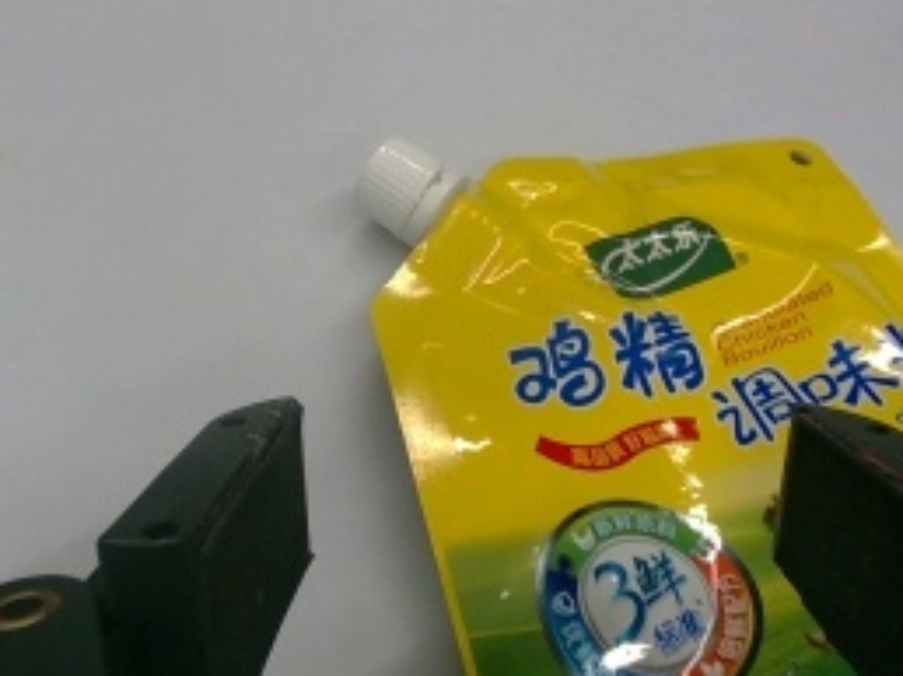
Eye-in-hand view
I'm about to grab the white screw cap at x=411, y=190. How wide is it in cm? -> 2.2 cm
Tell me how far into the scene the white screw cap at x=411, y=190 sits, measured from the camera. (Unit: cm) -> 18.3 cm
